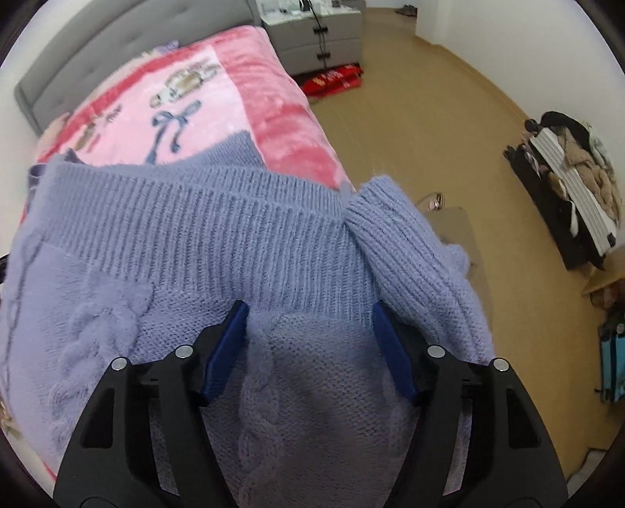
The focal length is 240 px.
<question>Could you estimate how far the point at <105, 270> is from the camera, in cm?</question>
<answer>9.2 cm</answer>
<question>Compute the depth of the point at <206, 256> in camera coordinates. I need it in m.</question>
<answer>0.105 m</answer>
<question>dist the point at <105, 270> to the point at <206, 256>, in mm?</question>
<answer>62 mm</answer>
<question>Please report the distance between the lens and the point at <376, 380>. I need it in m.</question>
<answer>0.088 m</answer>
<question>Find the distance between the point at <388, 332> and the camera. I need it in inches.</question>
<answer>3.4 in</answer>
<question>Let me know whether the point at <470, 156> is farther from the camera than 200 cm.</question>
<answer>no</answer>
